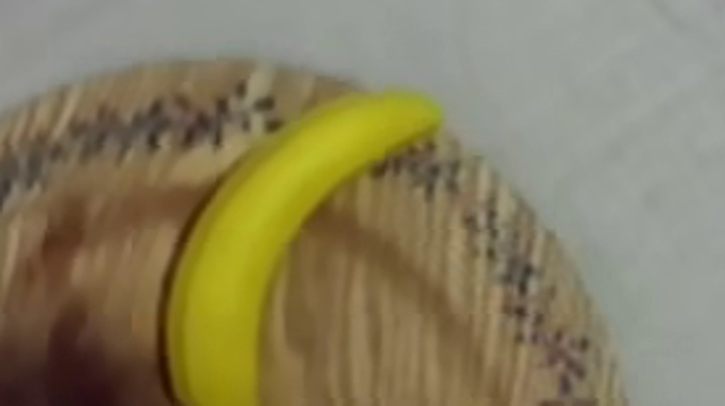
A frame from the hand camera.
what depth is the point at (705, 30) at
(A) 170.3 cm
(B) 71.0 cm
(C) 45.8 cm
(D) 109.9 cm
(C) 45.8 cm
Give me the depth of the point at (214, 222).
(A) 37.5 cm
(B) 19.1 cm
(A) 37.5 cm
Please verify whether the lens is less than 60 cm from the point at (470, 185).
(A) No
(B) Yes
(B) Yes
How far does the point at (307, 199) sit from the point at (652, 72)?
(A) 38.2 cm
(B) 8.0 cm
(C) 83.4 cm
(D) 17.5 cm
(D) 17.5 cm
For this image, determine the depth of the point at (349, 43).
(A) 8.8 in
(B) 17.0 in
(B) 17.0 in
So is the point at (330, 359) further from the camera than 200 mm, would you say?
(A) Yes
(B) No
(A) Yes
